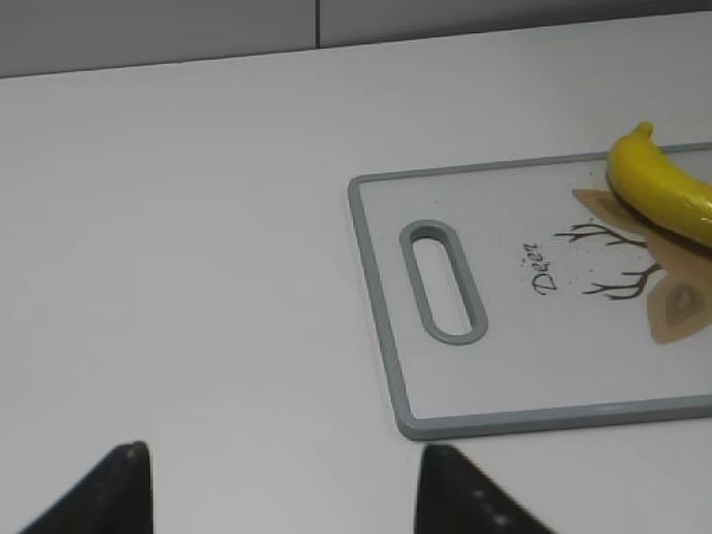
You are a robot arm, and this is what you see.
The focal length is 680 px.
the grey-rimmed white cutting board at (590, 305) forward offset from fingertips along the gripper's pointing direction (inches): 11.9
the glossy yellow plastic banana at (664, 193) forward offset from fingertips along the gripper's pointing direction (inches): 13.6
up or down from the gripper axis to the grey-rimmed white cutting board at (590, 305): down
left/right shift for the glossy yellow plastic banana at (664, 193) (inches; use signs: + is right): +9.8
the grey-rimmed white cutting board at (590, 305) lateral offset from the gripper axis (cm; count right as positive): +19.4
